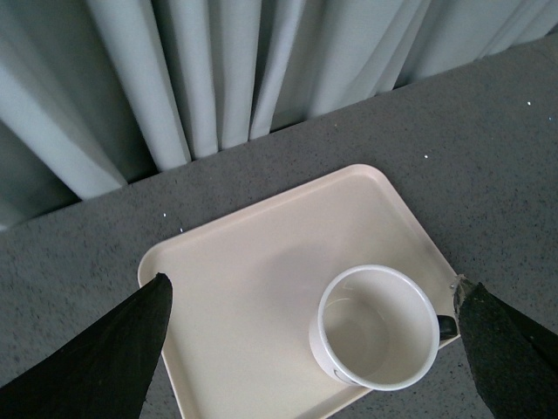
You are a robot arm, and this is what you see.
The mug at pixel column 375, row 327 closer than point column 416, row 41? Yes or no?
yes

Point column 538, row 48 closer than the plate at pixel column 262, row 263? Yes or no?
no

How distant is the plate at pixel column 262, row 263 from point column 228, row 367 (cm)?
My estimate is 10.8 cm.

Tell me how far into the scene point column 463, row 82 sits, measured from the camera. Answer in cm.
Depth: 54.5 cm.

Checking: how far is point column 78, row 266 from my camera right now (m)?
About 0.363 m from the camera.

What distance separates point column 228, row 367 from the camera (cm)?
Maybe 32.4 cm.

